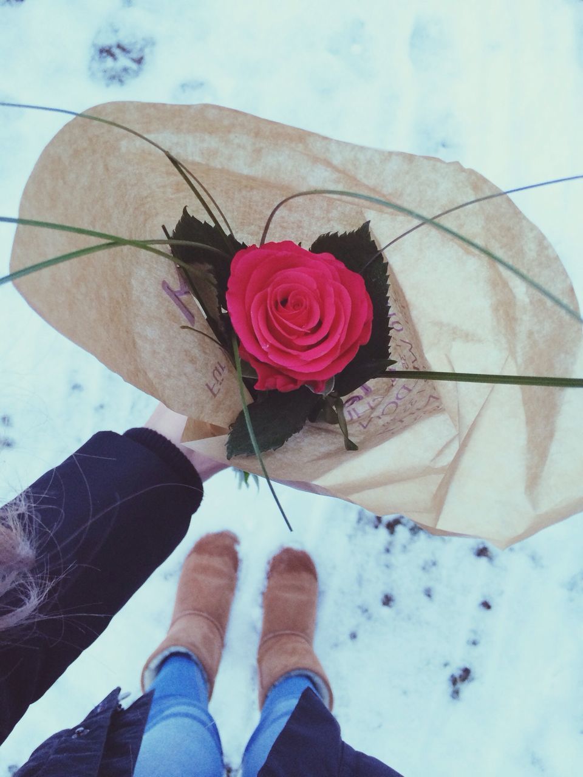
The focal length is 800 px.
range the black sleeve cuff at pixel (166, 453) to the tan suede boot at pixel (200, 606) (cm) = 31
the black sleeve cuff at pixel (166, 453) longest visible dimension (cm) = 9
